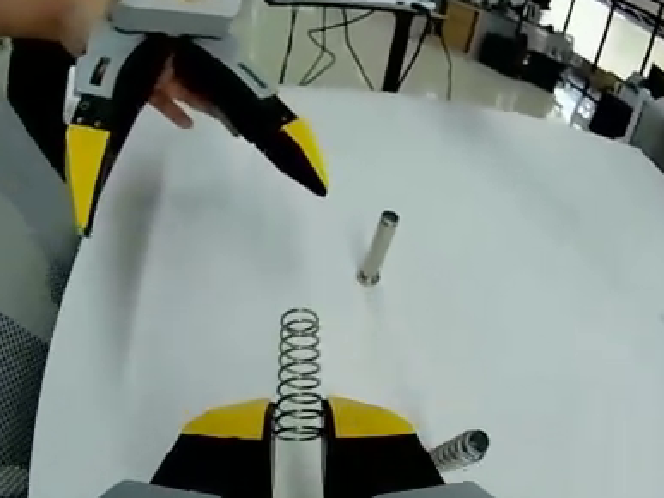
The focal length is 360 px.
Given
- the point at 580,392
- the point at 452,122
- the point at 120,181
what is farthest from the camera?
the point at 452,122

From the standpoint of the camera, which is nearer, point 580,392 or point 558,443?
point 558,443

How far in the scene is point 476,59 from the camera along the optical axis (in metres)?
4.200

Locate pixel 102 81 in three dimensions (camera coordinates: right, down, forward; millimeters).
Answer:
(-111, -84, 139)

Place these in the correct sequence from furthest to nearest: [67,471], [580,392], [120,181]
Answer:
[120,181]
[580,392]
[67,471]

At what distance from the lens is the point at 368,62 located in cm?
272.2

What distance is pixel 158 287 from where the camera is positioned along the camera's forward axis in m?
0.222

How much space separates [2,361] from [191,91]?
0.732ft

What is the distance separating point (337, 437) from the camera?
0.084 metres

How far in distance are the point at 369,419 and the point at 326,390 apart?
0.109 meters

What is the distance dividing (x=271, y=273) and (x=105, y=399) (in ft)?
0.453

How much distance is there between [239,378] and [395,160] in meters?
0.288

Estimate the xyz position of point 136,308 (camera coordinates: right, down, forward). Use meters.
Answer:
(-0.125, 0.039, 0.207)

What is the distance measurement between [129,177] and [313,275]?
200 mm

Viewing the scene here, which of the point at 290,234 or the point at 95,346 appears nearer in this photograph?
the point at 95,346

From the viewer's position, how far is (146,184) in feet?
0.966

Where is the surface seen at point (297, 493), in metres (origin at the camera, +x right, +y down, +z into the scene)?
(-0.013, 0.122, 0.151)

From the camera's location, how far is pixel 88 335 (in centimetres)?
18.5

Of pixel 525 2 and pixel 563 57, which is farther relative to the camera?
pixel 563 57

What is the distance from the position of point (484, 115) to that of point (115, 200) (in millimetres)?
569

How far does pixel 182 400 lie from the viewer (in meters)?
0.173

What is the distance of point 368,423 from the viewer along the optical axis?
0.090 meters

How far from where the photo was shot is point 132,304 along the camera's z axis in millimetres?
208
